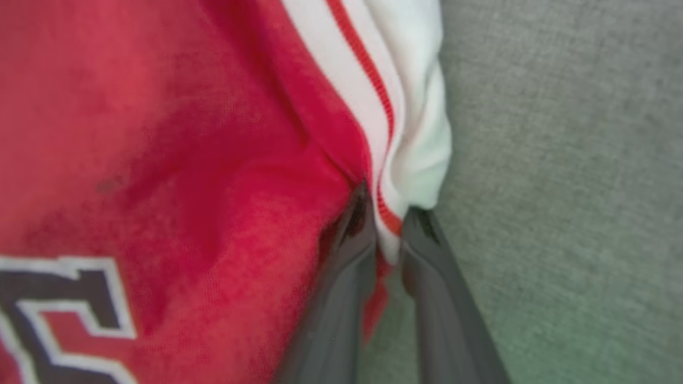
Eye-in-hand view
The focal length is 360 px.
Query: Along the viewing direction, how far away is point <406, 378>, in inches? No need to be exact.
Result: 4 in
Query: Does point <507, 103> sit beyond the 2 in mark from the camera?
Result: Yes
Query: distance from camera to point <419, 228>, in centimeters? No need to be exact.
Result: 8 cm
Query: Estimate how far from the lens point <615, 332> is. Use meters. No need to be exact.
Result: 0.08 m
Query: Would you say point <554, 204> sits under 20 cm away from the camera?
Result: Yes
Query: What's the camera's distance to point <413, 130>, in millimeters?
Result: 83 mm
